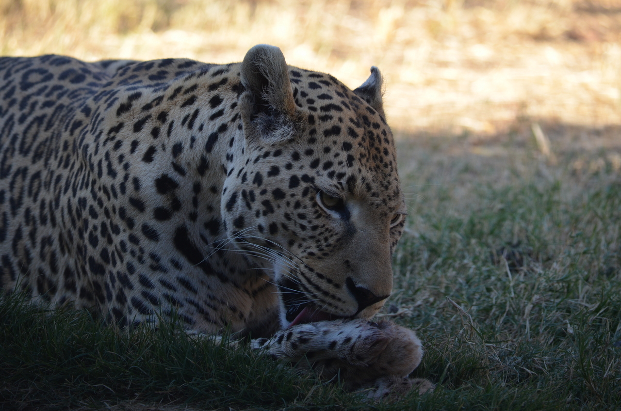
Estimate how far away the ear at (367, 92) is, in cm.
553.0
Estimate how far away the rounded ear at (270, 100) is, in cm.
543.0
